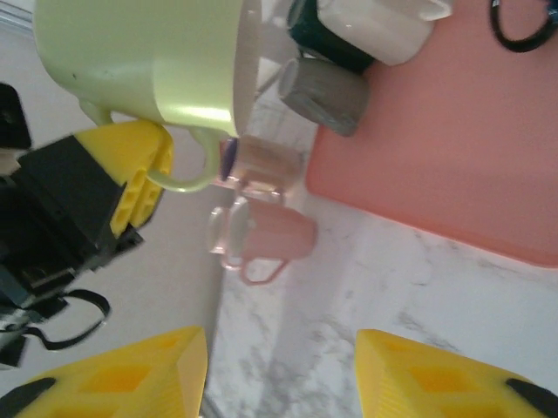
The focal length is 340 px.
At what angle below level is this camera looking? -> 26°.
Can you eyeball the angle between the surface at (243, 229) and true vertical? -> 85°.
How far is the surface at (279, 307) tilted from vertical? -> 90°.
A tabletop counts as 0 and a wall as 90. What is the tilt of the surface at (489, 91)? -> 0°.
